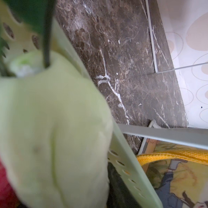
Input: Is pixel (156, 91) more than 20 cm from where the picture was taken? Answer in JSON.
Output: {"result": true}
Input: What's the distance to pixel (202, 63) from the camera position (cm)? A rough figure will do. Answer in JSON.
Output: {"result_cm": 46}
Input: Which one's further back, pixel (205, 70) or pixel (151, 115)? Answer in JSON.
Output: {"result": "pixel (205, 70)"}
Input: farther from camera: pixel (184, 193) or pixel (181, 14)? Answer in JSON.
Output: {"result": "pixel (181, 14)"}
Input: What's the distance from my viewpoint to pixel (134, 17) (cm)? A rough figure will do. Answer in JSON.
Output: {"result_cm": 27}
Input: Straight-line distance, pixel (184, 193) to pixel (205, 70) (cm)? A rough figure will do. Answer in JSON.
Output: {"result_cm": 42}
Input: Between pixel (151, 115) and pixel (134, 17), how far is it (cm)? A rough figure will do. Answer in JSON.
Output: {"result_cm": 22}
